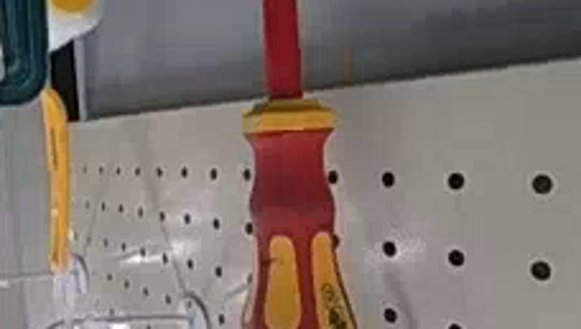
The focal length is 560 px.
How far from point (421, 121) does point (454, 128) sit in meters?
0.014

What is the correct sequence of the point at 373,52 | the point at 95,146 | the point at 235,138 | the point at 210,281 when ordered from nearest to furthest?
the point at 373,52, the point at 235,138, the point at 210,281, the point at 95,146

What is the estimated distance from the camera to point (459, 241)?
0.217 metres

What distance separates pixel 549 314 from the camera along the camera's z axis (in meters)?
0.197

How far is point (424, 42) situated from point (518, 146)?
73 mm

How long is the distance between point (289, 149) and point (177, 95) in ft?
0.843

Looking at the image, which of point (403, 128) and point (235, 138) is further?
point (235, 138)

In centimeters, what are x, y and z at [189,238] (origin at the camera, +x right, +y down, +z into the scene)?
(-6.3, 4.6, 33.7)

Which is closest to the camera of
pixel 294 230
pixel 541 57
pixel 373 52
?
pixel 294 230

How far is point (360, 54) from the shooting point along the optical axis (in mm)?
277

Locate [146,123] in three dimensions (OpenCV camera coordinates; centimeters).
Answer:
(-9.7, -2.7, 36.3)

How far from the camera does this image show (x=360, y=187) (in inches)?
9.68

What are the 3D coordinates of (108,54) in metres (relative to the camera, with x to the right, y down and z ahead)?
(-0.154, -0.093, 0.455)

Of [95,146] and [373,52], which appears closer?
[373,52]

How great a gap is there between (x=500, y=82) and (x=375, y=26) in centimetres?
8.1

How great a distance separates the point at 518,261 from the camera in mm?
202

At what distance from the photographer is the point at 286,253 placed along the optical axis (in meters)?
0.147

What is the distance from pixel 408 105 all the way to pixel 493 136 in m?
0.035

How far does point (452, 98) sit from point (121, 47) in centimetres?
30.4

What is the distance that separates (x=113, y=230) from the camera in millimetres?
408

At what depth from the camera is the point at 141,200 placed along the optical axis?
37.6 cm

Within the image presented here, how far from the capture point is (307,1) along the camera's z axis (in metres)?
0.299
